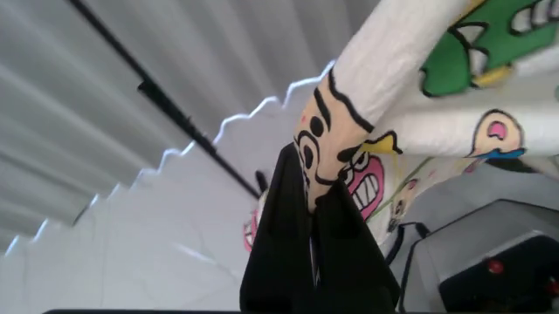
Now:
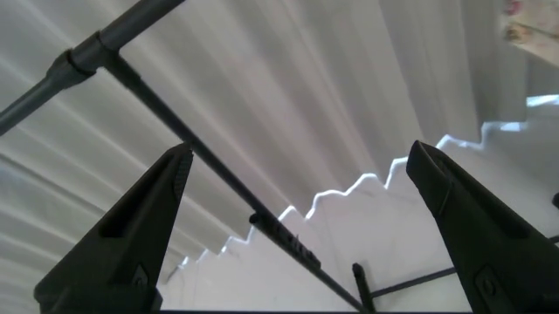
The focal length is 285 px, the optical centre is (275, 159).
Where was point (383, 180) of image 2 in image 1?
[281, 101]
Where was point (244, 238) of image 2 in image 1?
[156, 168]
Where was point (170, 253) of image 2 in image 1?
[76, 191]
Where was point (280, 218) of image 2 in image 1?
[191, 146]
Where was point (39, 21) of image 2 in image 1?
out of view
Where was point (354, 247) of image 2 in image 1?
[257, 159]
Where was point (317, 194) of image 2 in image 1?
[224, 120]
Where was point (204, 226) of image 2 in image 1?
[111, 158]
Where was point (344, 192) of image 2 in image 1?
[248, 115]
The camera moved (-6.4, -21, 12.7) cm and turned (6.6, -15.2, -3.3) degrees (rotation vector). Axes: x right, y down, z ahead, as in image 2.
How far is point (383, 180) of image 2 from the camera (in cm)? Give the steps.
Match in image 1: (281, 101)
Lens distortion: small
Without the rotation = (281, 101) rotated by (-6.6, 15.2, 3.3) degrees = (361, 136)
Shift in y = 136 - 180 = -44 px
Pixels from centre = 136 - 159 = -23 px
Depth = (focal length · move down - pixels from centre · move ahead) / shift = (285 · (-21) - (-23) · 12.7) / (-44) = (-5985 - (-292.1)) / (-44) = -5692.9 / (-44) = 129.4 cm
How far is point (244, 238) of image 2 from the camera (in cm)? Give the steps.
Match in image 1: (156, 168)
Lens distortion: small
Without the rotation = (156, 168) rotated by (-6.6, 15.2, 3.3) degrees = (236, 195)
Shift in y = 195 - 238 = -43 px
Pixels from centre = 195 - 159 = 36 px
Depth = (focal length · move down - pixels from centre · move ahead) / shift = (285 · (-21) - 36 · 12.7) / (-43) = (-5985 - 457.2) / (-43) = -6442.2 / (-43) = 149.8 cm
